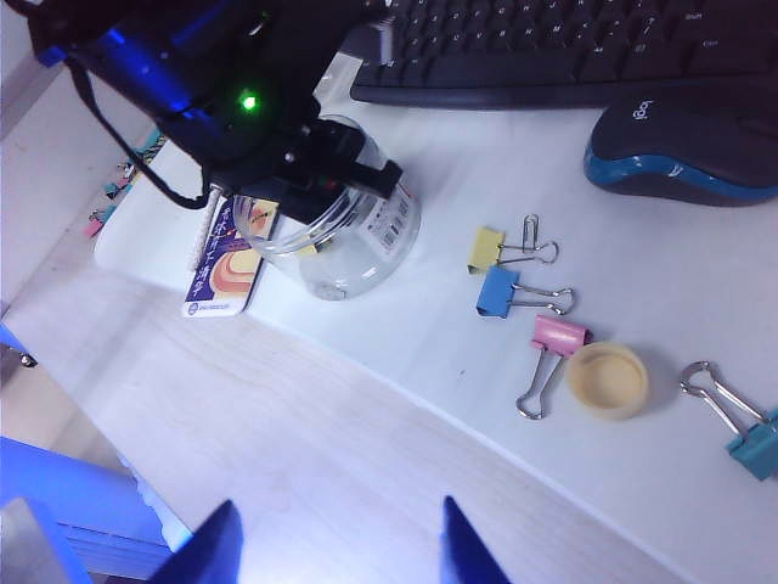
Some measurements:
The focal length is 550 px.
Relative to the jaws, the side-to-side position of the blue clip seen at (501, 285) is 0.06 meters right.
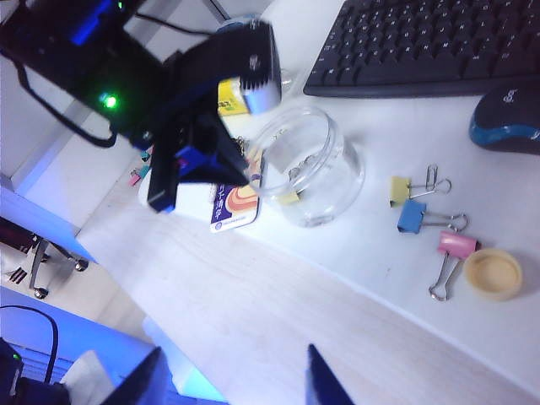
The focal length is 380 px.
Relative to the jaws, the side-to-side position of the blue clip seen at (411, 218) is 0.11 meters right.
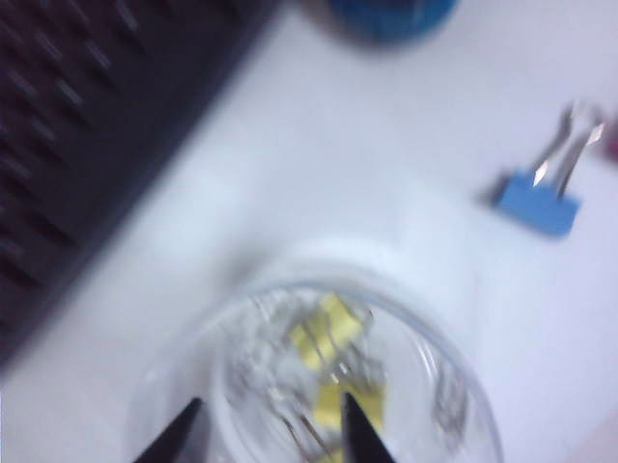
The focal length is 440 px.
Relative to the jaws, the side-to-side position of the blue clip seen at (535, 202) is 0.09 meters right.
